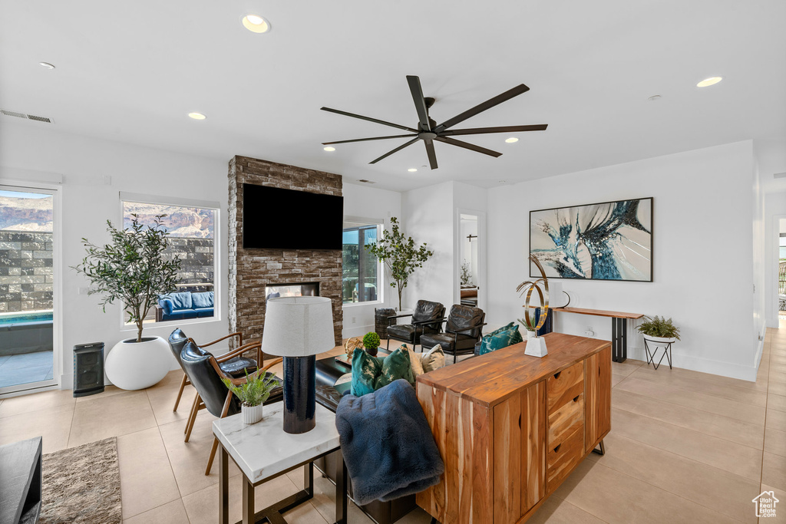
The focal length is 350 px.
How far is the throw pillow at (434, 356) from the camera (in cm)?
240.6
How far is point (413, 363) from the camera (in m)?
2.209
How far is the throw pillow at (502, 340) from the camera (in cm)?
284.8
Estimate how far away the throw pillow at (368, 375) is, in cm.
209.4
